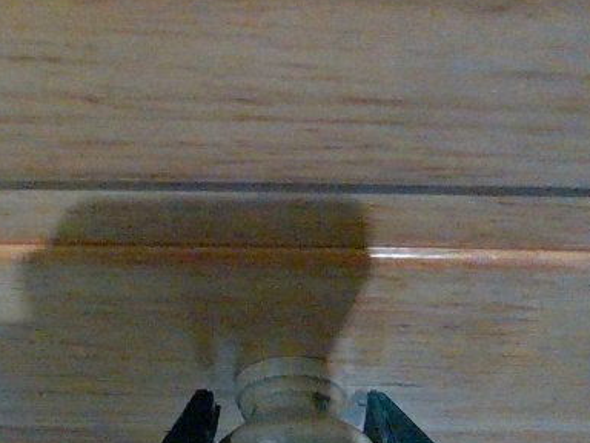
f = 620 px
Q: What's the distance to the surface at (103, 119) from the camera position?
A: 6.1 centimetres
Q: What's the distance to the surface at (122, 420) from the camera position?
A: 10.9 centimetres
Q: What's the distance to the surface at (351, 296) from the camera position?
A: 8.1 centimetres
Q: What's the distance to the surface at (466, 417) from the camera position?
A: 11.1 centimetres
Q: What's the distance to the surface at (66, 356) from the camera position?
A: 8.9 centimetres
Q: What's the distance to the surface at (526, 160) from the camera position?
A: 6.8 centimetres
